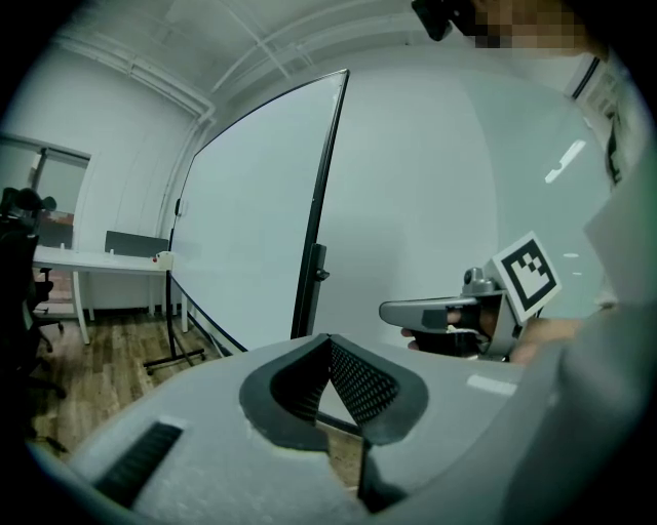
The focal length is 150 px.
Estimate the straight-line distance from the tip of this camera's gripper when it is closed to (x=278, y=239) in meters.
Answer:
0.27

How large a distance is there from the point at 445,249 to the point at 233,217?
0.85m

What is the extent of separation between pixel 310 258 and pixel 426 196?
0.71 metres

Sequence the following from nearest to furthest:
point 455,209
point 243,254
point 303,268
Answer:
point 303,268 < point 243,254 < point 455,209

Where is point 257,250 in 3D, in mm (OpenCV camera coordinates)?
(-179, -25, 363)

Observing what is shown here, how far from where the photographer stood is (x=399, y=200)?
27.97 inches

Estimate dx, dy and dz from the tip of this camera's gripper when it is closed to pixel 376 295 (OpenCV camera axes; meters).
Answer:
(0.219, 0.118, 0.618)

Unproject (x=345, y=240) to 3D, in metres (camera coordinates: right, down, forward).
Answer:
(0.084, -0.108, 0.811)

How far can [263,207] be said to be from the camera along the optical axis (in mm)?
367

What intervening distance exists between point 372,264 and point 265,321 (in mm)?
563

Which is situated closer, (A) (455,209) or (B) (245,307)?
(B) (245,307)

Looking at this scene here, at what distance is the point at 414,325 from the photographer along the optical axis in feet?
0.44

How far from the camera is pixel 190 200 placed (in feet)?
2.20

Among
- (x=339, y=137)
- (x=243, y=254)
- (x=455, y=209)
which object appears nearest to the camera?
(x=243, y=254)

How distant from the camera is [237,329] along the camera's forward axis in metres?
0.38

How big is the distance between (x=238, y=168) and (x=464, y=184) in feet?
3.28

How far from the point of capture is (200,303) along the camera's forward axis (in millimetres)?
505

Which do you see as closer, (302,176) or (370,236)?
(302,176)

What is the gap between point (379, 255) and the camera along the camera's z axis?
0.74 metres

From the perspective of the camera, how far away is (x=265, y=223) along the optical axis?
0.36 m

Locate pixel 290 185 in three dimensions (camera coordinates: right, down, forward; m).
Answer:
(-0.091, -0.176, 0.332)

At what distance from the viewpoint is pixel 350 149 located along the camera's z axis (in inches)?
33.04

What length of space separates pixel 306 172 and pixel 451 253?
691mm

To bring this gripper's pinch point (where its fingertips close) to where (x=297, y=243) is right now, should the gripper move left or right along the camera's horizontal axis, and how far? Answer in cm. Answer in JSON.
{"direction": "left", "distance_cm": 7.3}

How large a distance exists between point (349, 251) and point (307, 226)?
52.1 cm

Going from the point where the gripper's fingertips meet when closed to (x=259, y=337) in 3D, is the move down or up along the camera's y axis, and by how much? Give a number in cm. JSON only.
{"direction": "down", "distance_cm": 13.9}

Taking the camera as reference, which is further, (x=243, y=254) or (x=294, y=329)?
(x=243, y=254)
